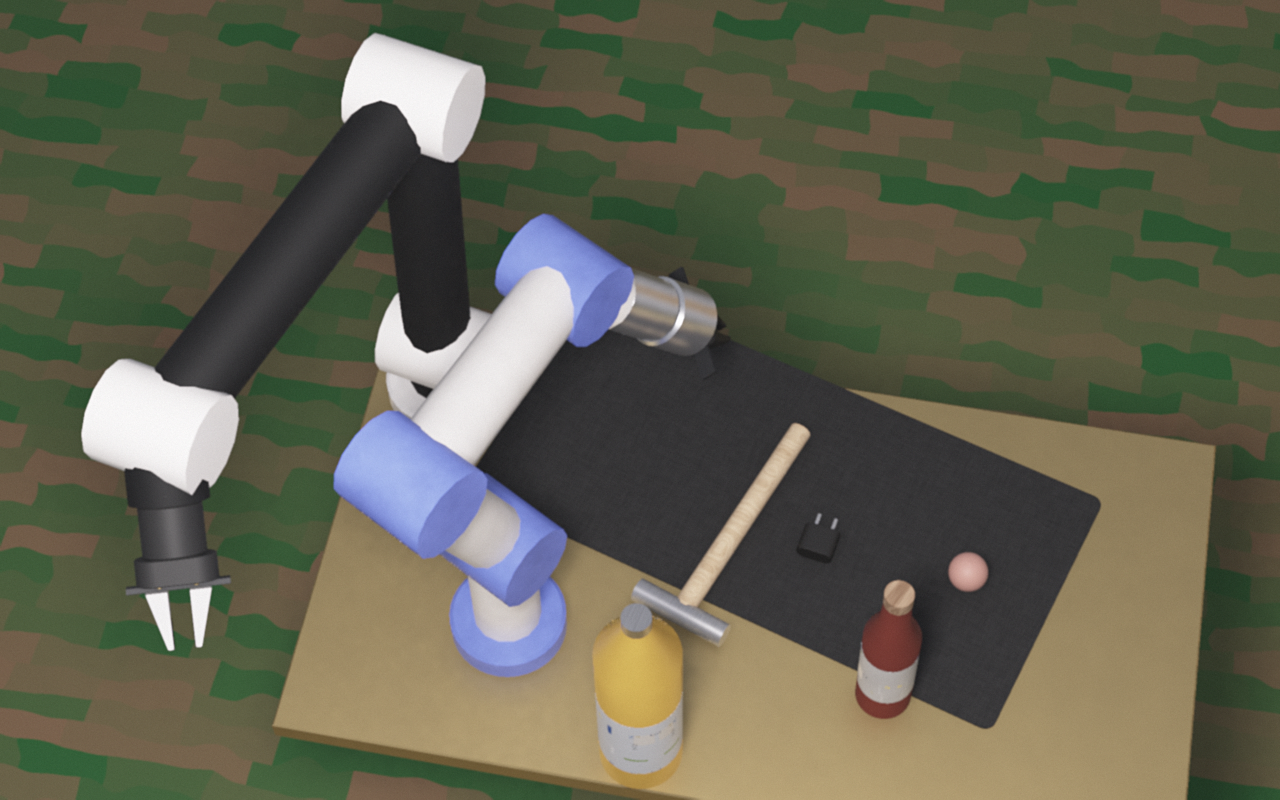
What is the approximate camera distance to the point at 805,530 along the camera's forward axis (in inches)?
105.91

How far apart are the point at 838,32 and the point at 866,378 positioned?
0.69m

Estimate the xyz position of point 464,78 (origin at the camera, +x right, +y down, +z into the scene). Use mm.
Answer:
(-170, -311, 2355)

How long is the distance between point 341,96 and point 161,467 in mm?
1902

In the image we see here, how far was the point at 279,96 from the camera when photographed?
405.0 cm

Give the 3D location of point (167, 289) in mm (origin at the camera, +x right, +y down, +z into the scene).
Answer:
(-746, -174, 3848)

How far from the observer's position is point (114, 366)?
7.412 ft

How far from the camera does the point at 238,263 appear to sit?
2309 millimetres

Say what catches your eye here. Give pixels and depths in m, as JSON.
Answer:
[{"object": "bottle", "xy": [639, 698], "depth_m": 2.363}]

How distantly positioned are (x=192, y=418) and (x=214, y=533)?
142.2 cm

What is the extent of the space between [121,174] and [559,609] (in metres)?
1.65

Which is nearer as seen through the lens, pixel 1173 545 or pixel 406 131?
pixel 406 131

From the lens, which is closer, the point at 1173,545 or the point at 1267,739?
the point at 1173,545

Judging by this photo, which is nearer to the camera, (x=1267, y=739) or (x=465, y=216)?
(x=1267, y=739)

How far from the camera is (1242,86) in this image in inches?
158.70

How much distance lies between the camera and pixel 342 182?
2325mm

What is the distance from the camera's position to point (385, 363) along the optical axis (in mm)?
2715

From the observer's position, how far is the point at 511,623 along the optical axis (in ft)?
8.43
